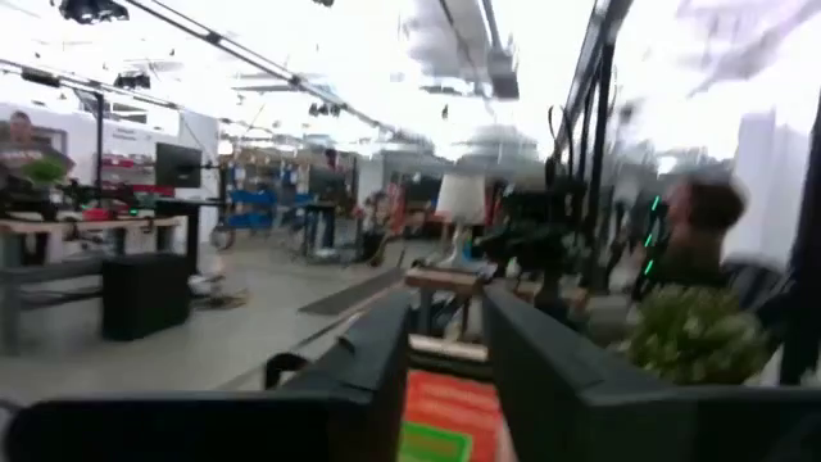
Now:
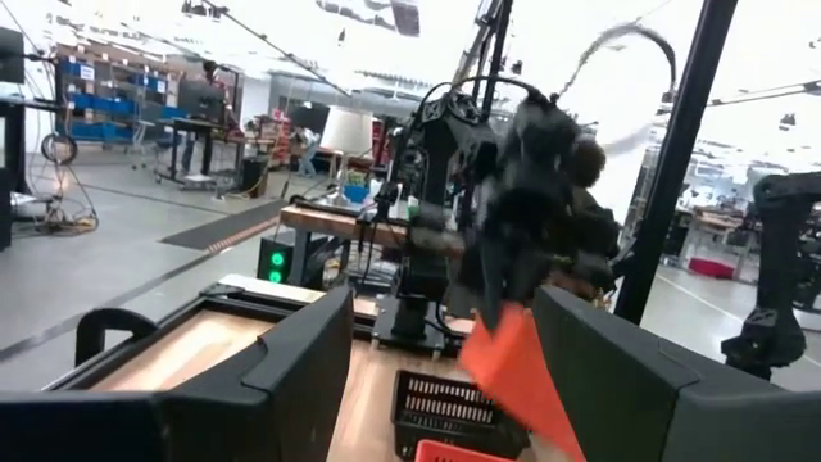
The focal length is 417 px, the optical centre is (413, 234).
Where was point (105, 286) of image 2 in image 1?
[260, 350]
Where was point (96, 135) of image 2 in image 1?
[245, 223]
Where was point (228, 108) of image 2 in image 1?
[348, 188]
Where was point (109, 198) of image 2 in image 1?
[257, 275]
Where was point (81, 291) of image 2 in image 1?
[239, 356]
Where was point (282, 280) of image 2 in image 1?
hidden
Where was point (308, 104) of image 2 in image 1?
[417, 177]
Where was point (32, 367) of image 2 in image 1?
hidden
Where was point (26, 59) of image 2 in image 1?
[202, 169]
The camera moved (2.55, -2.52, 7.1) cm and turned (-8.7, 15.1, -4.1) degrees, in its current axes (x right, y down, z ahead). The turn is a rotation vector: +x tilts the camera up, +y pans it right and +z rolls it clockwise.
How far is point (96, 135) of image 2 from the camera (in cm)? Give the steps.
Same point in image 1: (245, 223)
Lens distortion: small
Corrected for the turn = (245, 223) rotated by (8.7, -15.1, 4.1) degrees = (97, 133)
Shift in y = 133 - 135 = -2 px, too small to triangulate
Depth by eye ≈ 456.2 cm
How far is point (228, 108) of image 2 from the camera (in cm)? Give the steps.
Same point in image 1: (348, 188)
Lens distortion: small
Corrected for the turn = (348, 188) rotated by (8.7, -15.1, 4.1) degrees = (230, 106)
Shift in x = 230 - 228 = 2 px, too small to triangulate
Depth by eye ≈ 501.3 cm
